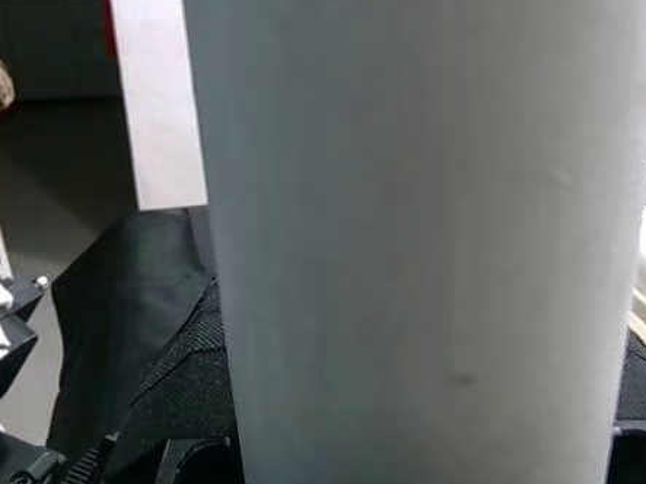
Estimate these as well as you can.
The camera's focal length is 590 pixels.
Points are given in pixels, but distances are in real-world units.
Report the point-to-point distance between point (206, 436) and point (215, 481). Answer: about 0.5 cm
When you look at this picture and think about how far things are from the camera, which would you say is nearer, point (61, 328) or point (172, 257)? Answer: point (61, 328)
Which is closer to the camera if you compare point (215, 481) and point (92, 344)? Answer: point (215, 481)
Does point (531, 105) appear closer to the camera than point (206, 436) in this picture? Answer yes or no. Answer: yes
